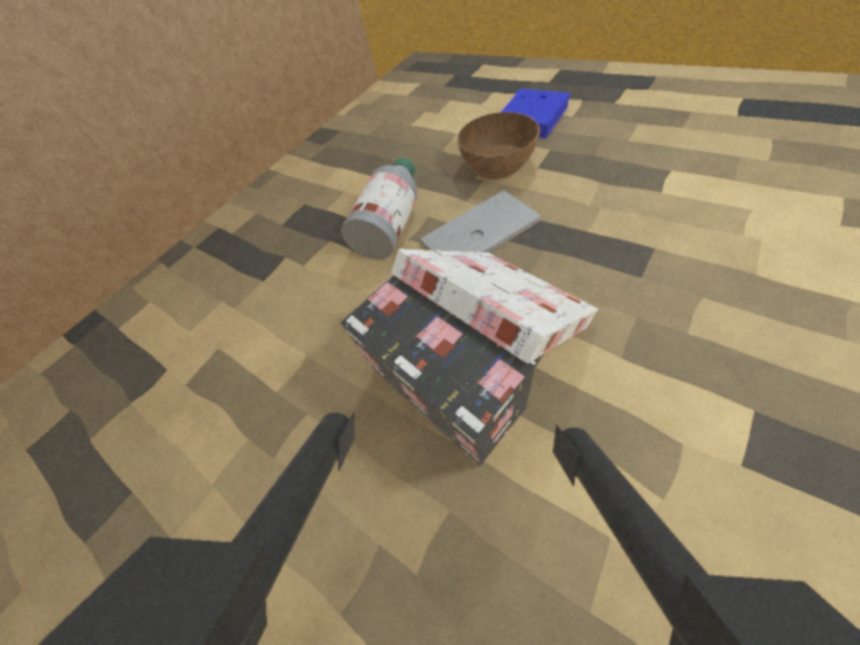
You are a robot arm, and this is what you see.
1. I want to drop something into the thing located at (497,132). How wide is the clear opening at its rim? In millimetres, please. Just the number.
102
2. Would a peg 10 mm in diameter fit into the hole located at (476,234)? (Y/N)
Y
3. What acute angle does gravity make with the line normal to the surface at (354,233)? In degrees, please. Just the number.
90
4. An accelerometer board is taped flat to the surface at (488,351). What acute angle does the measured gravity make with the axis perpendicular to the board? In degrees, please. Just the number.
0
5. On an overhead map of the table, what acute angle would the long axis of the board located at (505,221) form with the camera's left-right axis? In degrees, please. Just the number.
33
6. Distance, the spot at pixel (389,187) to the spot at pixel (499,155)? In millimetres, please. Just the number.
185
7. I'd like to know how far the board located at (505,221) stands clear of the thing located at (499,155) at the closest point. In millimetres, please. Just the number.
24
